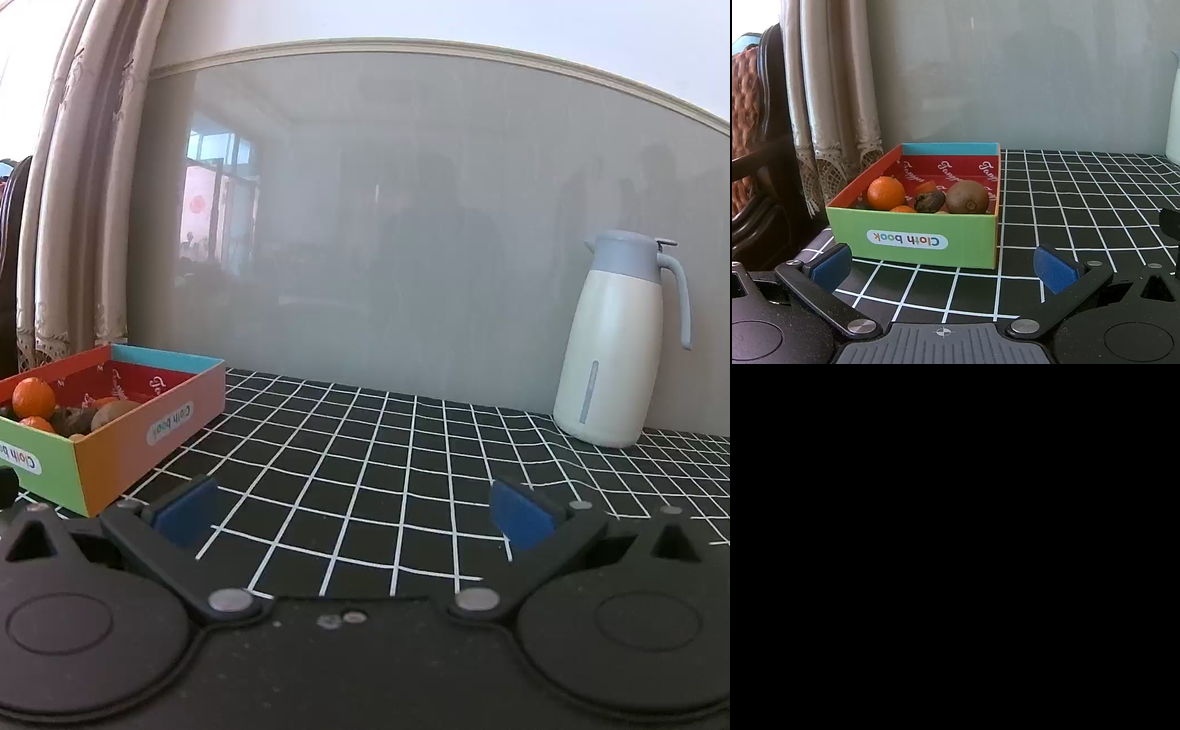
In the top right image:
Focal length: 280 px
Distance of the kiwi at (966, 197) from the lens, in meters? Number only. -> 0.302
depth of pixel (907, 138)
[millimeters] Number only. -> 688
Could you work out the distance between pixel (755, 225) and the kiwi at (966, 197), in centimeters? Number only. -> 57.3
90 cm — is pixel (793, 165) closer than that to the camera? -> yep
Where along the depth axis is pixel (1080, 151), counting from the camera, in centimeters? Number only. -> 60.5
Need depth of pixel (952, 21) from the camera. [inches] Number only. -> 22.0
